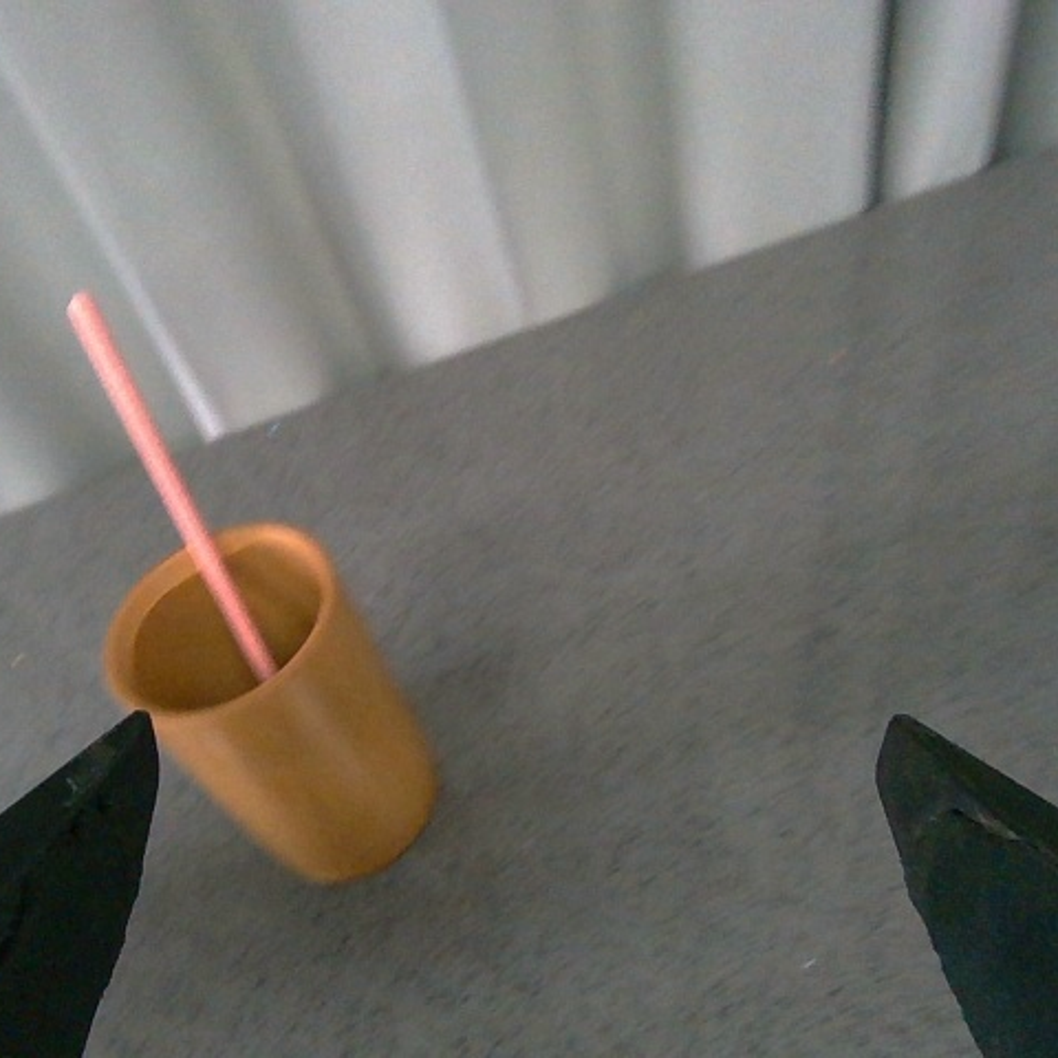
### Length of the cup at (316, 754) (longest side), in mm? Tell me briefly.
The longest visible dimension of the cup at (316, 754) is 149mm.

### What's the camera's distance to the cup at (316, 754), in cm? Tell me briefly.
Along the camera's viewing axis, the cup at (316, 754) is 29.2cm out.

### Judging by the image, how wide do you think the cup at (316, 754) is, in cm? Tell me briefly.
The physical width of the cup at (316, 754) comes out to 7.7cm.

